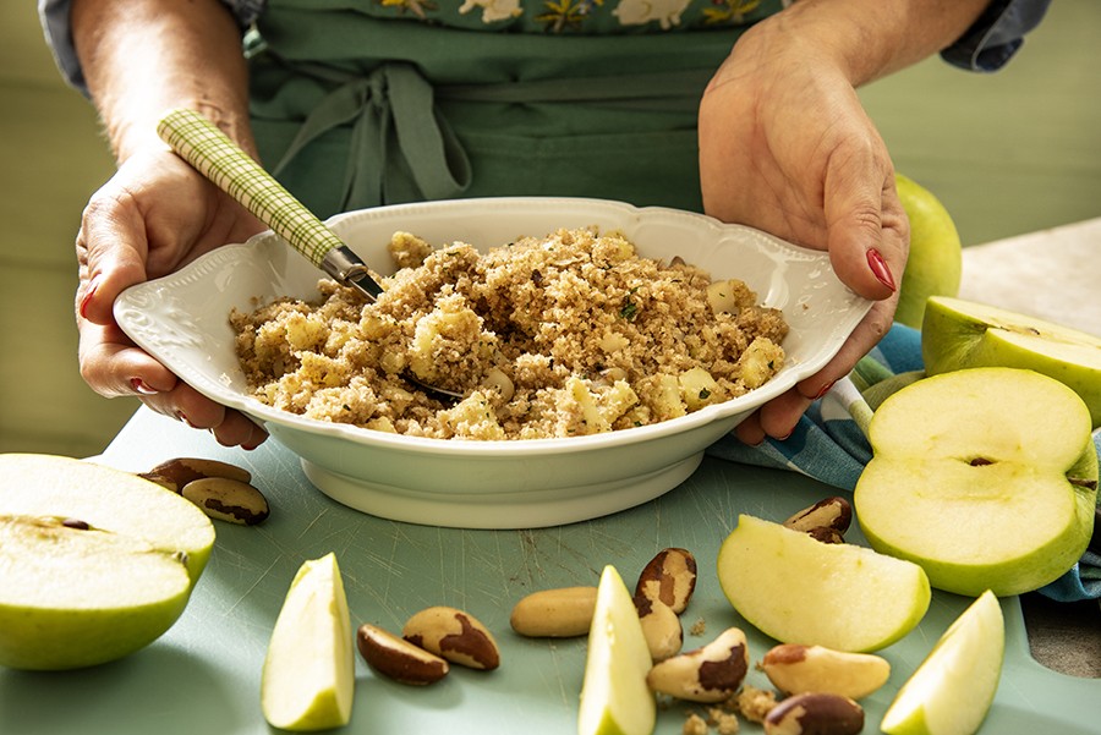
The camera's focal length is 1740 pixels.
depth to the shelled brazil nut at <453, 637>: 58.0 cm
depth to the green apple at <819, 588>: 59.9 cm
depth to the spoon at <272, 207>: 73.5 cm
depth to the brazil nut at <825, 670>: 56.2 cm
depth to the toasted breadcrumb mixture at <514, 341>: 70.8 cm
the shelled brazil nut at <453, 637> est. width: 1.7 cm
